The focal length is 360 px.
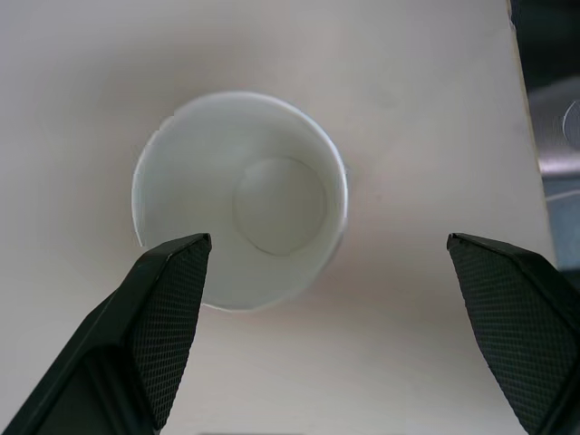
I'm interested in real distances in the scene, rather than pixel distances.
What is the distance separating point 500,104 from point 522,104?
0.011m

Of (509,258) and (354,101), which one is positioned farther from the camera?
(354,101)

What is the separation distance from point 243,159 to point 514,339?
0.465 feet

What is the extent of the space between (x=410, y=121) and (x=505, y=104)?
0.167ft

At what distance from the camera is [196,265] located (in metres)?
0.092

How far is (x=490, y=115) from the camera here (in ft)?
0.628

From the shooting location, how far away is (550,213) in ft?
0.624

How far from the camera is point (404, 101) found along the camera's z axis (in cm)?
19.7

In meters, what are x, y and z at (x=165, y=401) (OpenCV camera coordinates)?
(-0.025, 0.036, 0.070)

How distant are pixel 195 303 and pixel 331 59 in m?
0.164

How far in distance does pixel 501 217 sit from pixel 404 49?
0.107 m

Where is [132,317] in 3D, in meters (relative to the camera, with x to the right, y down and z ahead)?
(-0.027, 0.017, 0.060)

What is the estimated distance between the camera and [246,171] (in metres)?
0.196

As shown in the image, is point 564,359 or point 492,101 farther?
point 492,101

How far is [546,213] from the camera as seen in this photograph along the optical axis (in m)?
0.190

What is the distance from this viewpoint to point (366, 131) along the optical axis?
20.0 centimetres

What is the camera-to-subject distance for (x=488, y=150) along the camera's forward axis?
7.57 inches

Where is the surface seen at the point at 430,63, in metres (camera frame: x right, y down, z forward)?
(0.077, -0.085, 0.194)

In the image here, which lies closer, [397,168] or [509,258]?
[509,258]

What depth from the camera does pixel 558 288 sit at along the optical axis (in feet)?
0.217

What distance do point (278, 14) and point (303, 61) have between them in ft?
0.100
